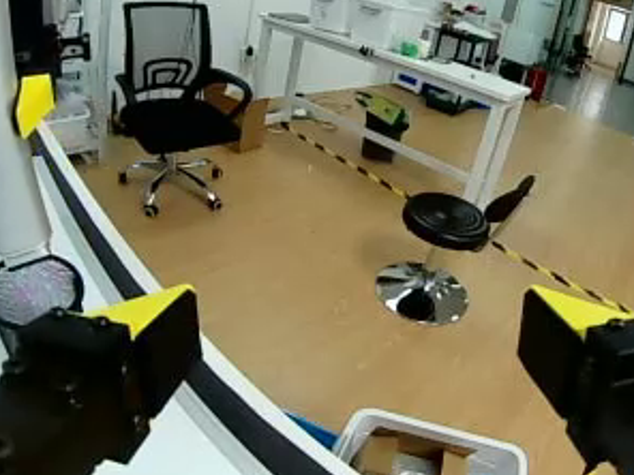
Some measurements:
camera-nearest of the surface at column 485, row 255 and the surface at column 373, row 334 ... surface at column 373, row 334
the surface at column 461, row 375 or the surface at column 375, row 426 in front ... surface at column 375, row 426
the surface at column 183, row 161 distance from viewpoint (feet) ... 7.7
